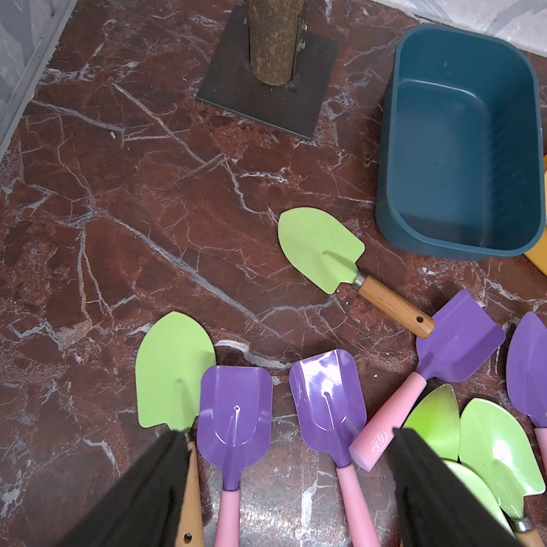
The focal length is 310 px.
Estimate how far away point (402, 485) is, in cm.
8.6
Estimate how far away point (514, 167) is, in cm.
34.8
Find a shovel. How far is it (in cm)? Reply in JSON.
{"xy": [467, 337], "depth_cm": 33.3}
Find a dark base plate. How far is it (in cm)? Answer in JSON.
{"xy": [285, 107], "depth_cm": 37.3}
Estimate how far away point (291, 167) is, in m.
0.362
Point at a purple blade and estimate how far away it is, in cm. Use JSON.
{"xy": [236, 388], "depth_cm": 28.8}
